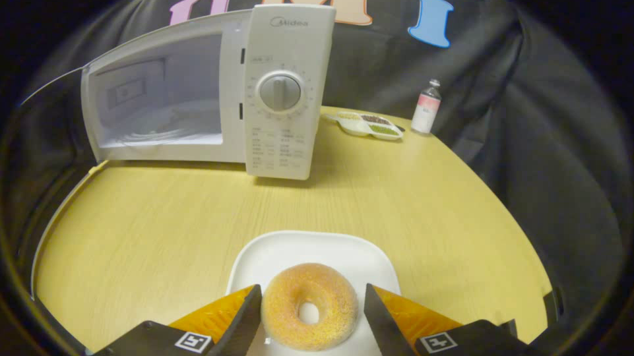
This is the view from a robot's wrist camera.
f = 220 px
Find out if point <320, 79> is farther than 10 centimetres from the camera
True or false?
true

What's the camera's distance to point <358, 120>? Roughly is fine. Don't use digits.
fifty-two centimetres

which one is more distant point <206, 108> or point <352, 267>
point <206, 108>

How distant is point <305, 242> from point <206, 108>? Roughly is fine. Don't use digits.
thirty-one centimetres

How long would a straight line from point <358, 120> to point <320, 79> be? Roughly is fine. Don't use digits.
thirty-five centimetres

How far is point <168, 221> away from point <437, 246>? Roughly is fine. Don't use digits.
thirty-three centimetres

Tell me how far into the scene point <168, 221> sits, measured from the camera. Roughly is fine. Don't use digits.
twenty centimetres

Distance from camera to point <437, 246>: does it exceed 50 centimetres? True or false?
false

